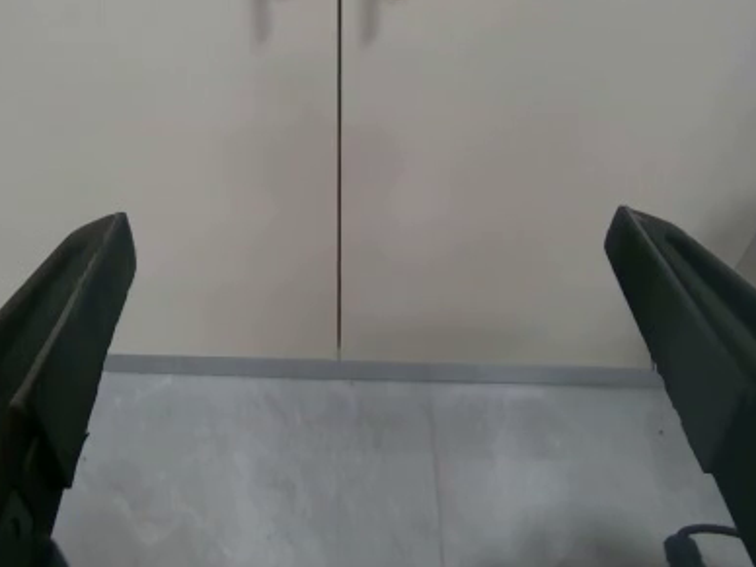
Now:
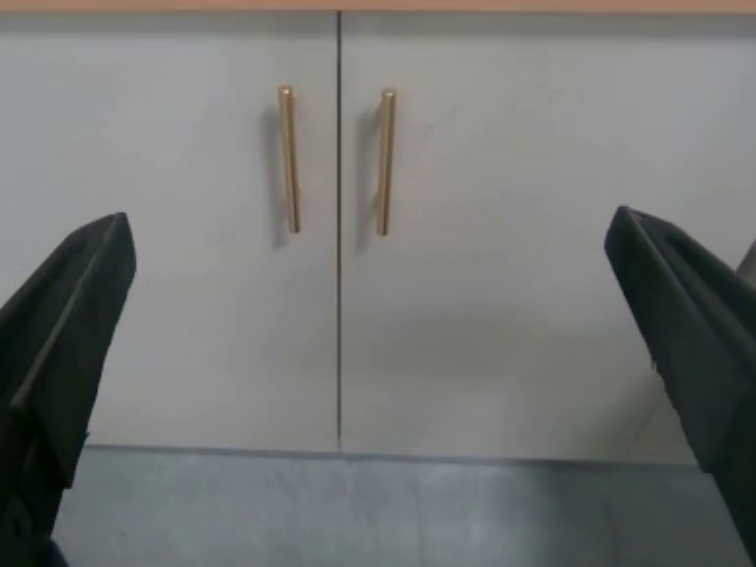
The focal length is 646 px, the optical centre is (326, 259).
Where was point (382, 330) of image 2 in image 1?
[394, 171]
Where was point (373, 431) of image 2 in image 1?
[380, 328]
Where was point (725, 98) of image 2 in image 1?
out of view
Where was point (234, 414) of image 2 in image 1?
[213, 304]
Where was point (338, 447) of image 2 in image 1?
[338, 352]
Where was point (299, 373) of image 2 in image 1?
[290, 240]
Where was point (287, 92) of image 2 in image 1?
out of view
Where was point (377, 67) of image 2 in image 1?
out of view
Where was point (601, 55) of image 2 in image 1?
out of view
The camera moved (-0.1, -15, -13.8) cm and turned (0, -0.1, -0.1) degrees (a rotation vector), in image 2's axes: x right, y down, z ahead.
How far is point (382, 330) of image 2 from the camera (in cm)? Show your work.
In image 1: (394, 171)
Lens distortion: small
Without the rotation = (394, 171) rotated by (0, 0.1, 0.1) degrees = (395, 171)
Disparity in y = 171 - 330 = -159 px
Pixels from centre = 171 - 259 = -88 px
Depth = (focal length · move down - pixels from centre · move ahead) / disparity = (646 · (-15) - (-88) · (-13.8)) / (-159) = (-9690 - 1214.4) / (-159) = -10904.4 / (-159) = 68.6 cm
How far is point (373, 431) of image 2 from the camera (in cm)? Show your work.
In image 1: (380, 328)
Lens distortion: small
Without the rotation = (380, 328) rotated by (0, 0.1, 0.1) degrees = (381, 328)
Disparity in y = 328 - 431 = -103 px
Pixels from centre = 328 - 259 = 69 px
Depth = (focal length · move down - pixels from centre · move ahead) / disparity = (646 · (-15) - 69 · (-13.8)) / (-103) = (-9690 - (-952.2)) / (-103) = -8737.8 / (-103) = 84.8 cm
